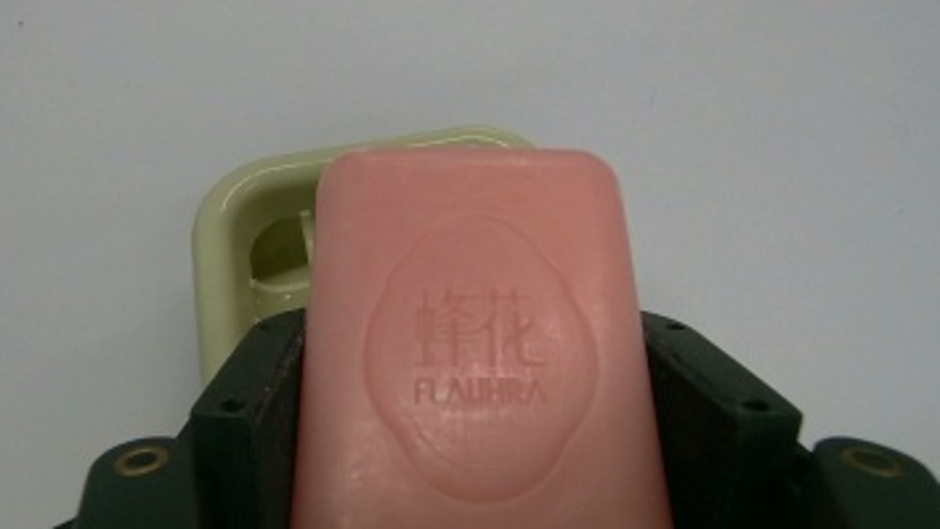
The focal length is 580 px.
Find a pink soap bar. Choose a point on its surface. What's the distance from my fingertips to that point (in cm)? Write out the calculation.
Where the fingertips would meet: pixel (453, 357), depth ≈ 11.4 cm
Pink soap bar: pixel (484, 527), depth ≈ 7.2 cm
Forward = object depth - fingertip depth = 7.2 - 11.4 = -4.2 cm
Right of the fingertips ≈ 0.0 cm
Down from the fingertips ≈ 1.8 cm
Distance = √(forward² + right² + down²) = √((-4.2)² + 0.0² + 1.8²) = 4.6 cm
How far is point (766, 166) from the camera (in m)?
0.177
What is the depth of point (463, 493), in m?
0.073
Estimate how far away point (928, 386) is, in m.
0.148
